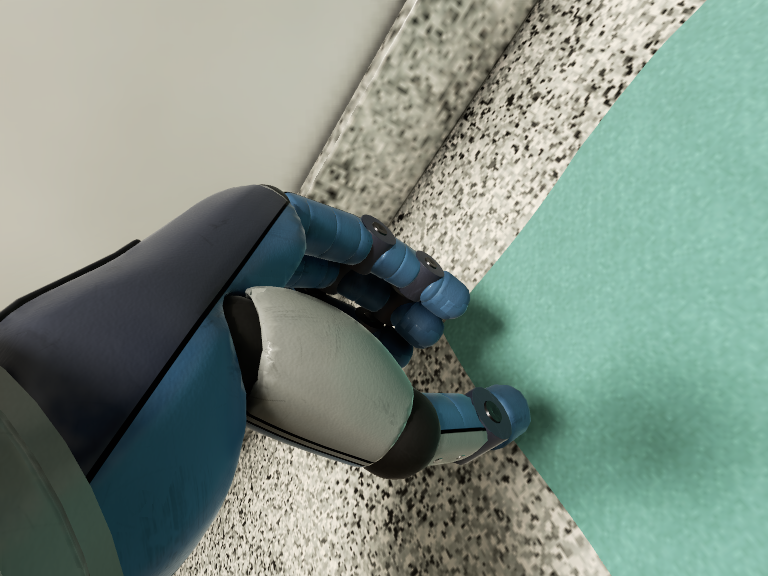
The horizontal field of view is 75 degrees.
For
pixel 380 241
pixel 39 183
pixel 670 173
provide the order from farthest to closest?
1. pixel 39 183
2. pixel 670 173
3. pixel 380 241

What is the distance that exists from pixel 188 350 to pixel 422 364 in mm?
195

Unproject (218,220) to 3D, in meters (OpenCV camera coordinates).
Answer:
(-0.031, -0.013, 0.095)

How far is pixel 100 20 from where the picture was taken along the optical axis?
0.200m

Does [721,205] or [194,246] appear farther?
[721,205]

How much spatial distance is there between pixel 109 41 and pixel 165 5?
27mm

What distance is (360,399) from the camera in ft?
0.282

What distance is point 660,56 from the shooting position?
193 mm

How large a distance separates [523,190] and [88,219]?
210 millimetres

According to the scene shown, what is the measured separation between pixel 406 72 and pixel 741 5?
13.6 cm

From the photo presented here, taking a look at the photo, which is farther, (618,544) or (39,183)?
(39,183)

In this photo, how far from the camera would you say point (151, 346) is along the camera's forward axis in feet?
0.214

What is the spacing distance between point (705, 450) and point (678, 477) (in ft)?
0.039

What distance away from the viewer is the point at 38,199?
0.761 ft

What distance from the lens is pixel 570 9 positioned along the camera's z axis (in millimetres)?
236

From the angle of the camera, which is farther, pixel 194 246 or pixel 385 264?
pixel 385 264

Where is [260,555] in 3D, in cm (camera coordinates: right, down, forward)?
(-8.1, 17.5, 32.8)

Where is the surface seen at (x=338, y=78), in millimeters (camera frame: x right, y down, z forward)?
(-23, -104, 250)

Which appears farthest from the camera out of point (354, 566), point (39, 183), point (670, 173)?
point (354, 566)

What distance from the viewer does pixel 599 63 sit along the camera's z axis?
21.6 centimetres

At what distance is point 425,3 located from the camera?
0.232 m

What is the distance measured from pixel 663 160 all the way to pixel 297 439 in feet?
0.554

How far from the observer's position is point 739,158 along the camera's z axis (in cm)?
16.3
